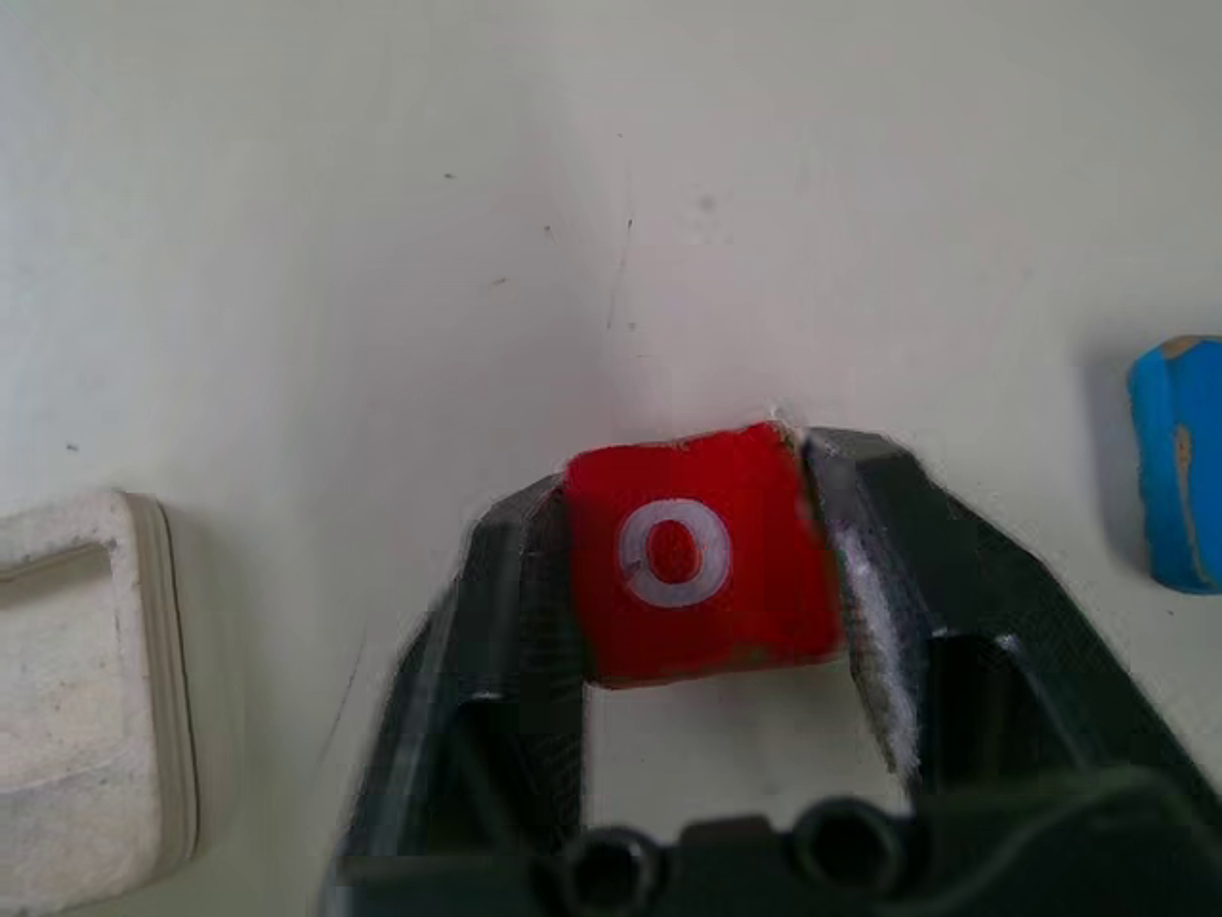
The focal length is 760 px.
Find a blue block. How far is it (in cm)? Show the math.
Location: (1175, 459)
Edge pixels: (1175, 339), (1175, 589)
Size in the image = 589 - 339 = 250 px
Real size: about 3.6 cm
Depth = focal length * real size / size in the image = 760 * 3.6 / 250 = 10.9 cm
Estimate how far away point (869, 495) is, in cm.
7.7
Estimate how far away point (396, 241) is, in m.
0.13
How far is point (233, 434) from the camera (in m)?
0.12
